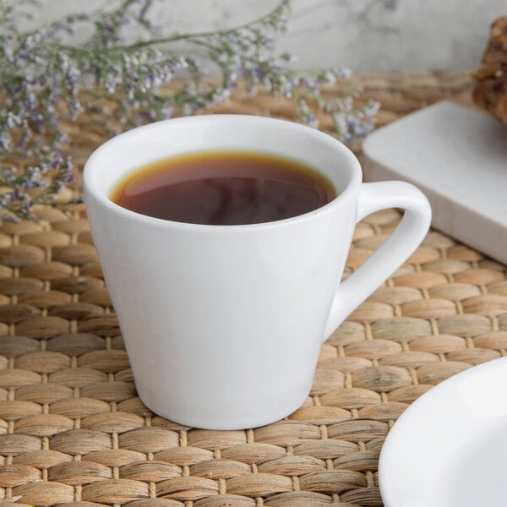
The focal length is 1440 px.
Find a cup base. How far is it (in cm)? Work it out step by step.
Position in the image: (229, 419)
Endpoints: (151, 411), (302, 404)
Size in the image = sqrt((302 - 151)^2 + (411 - 404)^2) = 151 px
Actual size ≈ 4.6 cm
Distance from the camera = focal length * actual size / size in the image = 1440 * 4.6 / 151 = 43.9 cm
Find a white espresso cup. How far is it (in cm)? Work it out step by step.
Position in the image: (238, 277)
Endpoints: (134, 373), (355, 158)
Size in the image = sqrt((355 - 134)^2 + (373 - 158)^2) = 308 px
Actual size ≈ 9.0 cm
Distance from the camera = focal length * actual size / size in the image = 1440 * 9.0 / 308 = 42.1 cm
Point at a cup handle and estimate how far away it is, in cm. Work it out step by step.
Position in the image: (389, 246)
Endpoints: (325, 339), (411, 185)
Size in the image = sqrt((411 - 325)^2 + (339 - 185)^2) = 176 px
Actual size ≈ 5.4 cm
Distance from the camera = focal length * actual size / size in the image = 1440 * 5.4 / 176 = 44.2 cm
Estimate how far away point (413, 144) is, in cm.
56.4
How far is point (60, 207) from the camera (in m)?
0.538
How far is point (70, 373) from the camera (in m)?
0.457
